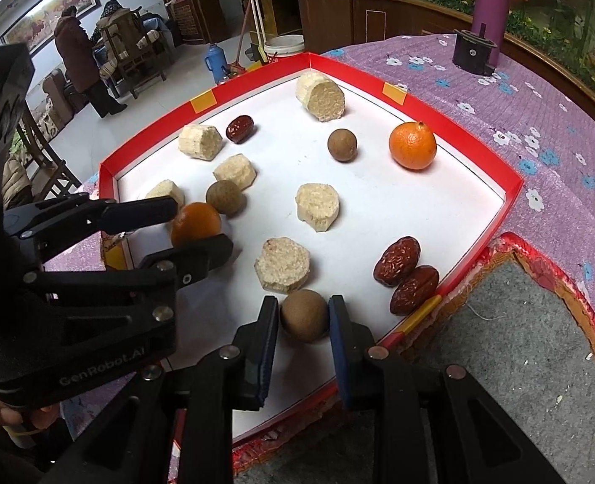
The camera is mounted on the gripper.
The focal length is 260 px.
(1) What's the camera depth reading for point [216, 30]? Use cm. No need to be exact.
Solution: Approximately 250 centimetres
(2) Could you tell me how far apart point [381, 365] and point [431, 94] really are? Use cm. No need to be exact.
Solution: Approximately 28 centimetres
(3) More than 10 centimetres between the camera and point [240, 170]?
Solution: Yes
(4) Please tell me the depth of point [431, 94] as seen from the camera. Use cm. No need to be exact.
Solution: Approximately 23 centimetres
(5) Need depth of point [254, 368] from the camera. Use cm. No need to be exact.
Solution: Approximately 7 centimetres
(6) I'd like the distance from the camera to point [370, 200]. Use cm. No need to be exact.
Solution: Approximately 16 centimetres
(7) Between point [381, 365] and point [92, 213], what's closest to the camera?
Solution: Point [381, 365]
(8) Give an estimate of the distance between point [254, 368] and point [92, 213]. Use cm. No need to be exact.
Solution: Approximately 12 centimetres
